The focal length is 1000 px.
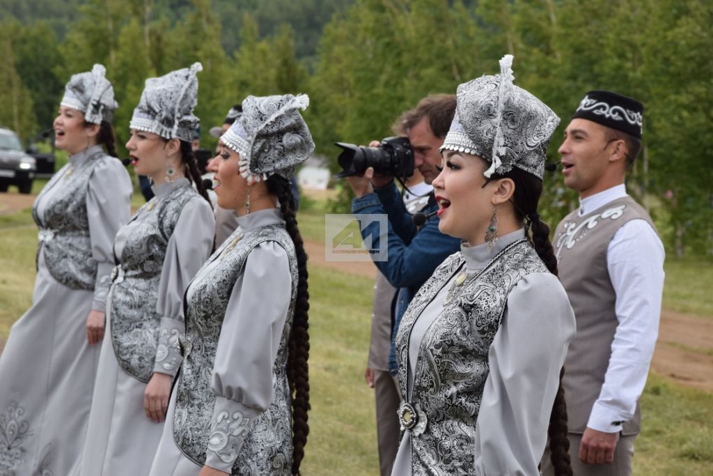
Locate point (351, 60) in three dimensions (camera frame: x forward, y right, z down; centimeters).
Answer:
(2842, -13, -503)

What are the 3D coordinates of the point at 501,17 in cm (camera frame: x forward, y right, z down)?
(2412, 351, -533)

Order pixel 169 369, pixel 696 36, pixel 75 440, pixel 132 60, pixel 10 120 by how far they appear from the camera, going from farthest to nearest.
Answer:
pixel 10 120, pixel 132 60, pixel 696 36, pixel 75 440, pixel 169 369

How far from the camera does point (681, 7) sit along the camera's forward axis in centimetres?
1725

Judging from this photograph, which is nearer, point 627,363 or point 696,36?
point 627,363

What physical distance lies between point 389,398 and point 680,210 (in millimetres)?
15145

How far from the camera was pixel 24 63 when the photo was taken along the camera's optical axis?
6397 cm

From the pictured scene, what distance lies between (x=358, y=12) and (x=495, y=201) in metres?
31.2

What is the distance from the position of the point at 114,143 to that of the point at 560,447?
12.6ft

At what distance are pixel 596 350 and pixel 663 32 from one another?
14.8 meters

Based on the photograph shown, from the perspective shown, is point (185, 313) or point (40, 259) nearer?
point (185, 313)

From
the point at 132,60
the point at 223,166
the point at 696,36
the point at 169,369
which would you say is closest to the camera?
the point at 223,166

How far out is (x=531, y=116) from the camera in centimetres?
255

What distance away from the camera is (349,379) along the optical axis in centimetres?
871

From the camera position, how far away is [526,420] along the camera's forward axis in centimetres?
237

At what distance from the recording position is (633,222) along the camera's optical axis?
3.72 m

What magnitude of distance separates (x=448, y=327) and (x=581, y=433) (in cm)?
134

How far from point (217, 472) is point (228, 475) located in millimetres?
36

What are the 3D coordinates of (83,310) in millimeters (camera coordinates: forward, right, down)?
(5297, -1445, 384)

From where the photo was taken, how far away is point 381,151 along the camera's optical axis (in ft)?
11.6

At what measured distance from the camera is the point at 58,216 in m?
5.38

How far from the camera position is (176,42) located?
35.4m

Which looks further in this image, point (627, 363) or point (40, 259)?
point (40, 259)
